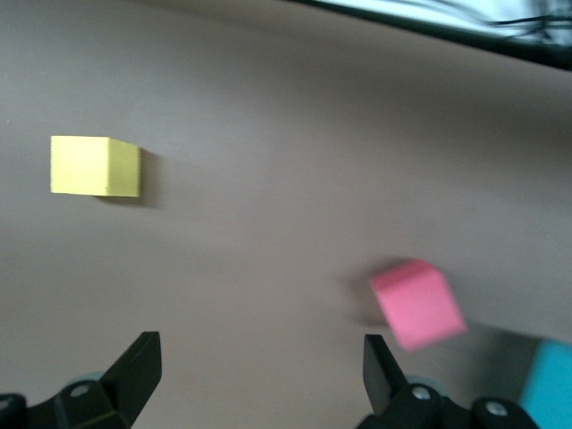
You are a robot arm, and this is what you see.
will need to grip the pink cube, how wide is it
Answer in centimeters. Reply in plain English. Measured across, the pink cube comes to 6.5 centimeters.
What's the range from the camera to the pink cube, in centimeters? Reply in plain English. Looking through the camera, the pink cube is about 32.2 centimeters away.
